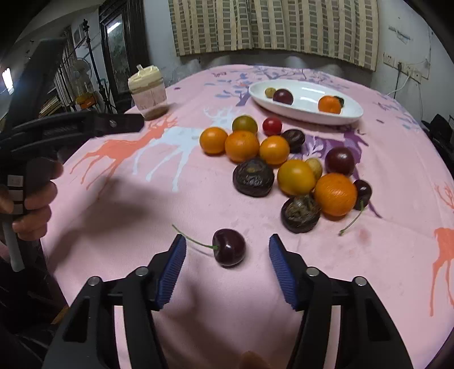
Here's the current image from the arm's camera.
Operator: What is the depth value of the wrinkled dark passion fruit at (252, 178)?
Robot: 16.9 cm.
Operator: What gripper opening do I need for the wrinkled dark passion fruit at (252, 178)?
Robot: 4.2 cm.
Operator: Between the red tomato at (271, 126) and the white dish at (306, 94), what's closest to the camera?
Robot: The red tomato.
Operator: dist the white dish at (306, 94) to the red tomato at (271, 126)?
Robot: 24.2 cm.
